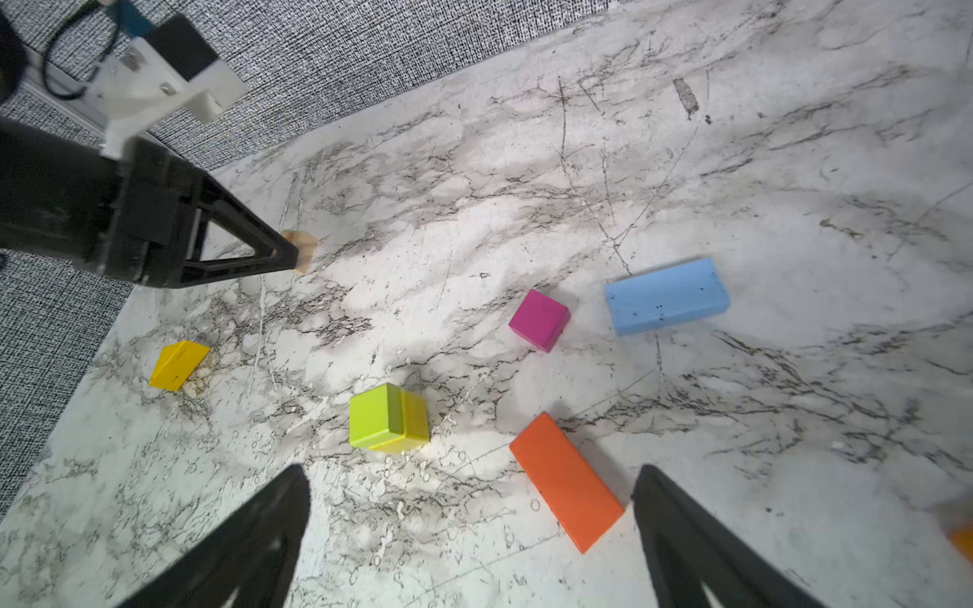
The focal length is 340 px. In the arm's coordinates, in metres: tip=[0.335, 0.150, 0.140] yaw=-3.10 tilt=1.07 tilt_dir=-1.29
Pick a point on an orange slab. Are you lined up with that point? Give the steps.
Orange slab: pixel (586, 507)
Going straight down, the gripper lands at: (555, 499)
Gap right in the image: about 0.015 m
Gap up in the image: about -0.004 m
Image right, in the arm's axes = (cos(yaw), sin(yaw)) = (cos(-3.10), sin(-3.10)) = (-0.999, -0.042)
Image up, in the arm's axes = (-sin(yaw), cos(yaw)) = (0.042, -0.999)
Move = gap right * image right + gap up * image up = 0.015 * (-0.999, -0.042) + (-0.004) * (0.042, -0.999) = (-0.015, 0.003) m
New position = tip + move = (0.335, 0.150) + (-0.015, 0.003) = (0.320, 0.153) m
Distance to move = sqrt((-0.015)^2 + 0.003^2) = 0.015 m
Lined up (within 0.02 m)? 0.015 < 0.02, so yes
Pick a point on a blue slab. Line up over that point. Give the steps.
Blue slab: pixel (680, 294)
Going straight down, the gripper lands at: (555, 499)
Gap right in the image: about 0.087 m
Gap up in the image: about 0.093 m
Image right, in the arm's axes = (cos(yaw), sin(yaw)) = (cos(-3.10), sin(-3.10)) = (-0.999, -0.042)
Image up, in the arm's axes = (-sin(yaw), cos(yaw)) = (0.042, -0.999)
Move = gap right * image right + gap up * image up = 0.087 * (-0.999, -0.042) + 0.093 * (0.042, -0.999) = (-0.083, -0.097) m
New position = tip + move = (0.335, 0.150) + (-0.083, -0.097) = (0.252, 0.053) m
Distance to move = sqrt((-0.083)^2 + (-0.097)^2) = 0.128 m
Already lined up (within 0.02 m)? 0.128 >= 0.02, so no
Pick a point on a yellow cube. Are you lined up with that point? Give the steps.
Yellow cube: pixel (180, 357)
Going straight down, the gripper lands at: (555, 499)
Gap right in the image: about -0.400 m
Gap up in the image: about 0.139 m
Image right, in the arm's axes = (cos(yaw), sin(yaw)) = (cos(-3.10), sin(-3.10)) = (-0.999, -0.042)
Image up, in the arm's axes = (-sin(yaw), cos(yaw)) = (0.042, -0.999)
Move = gap right * image right + gap up * image up = -0.400 * (-0.999, -0.042) + 0.139 * (0.042, -0.999) = (0.405, -0.122) m
New position = tip + move = (0.335, 0.150) + (0.405, -0.122) = (0.740, 0.028) m
Distance to move = sqrt(0.405^2 + (-0.122)^2) = 0.423 m
Lined up (within 0.02 m)? 0.423 >= 0.02, so no
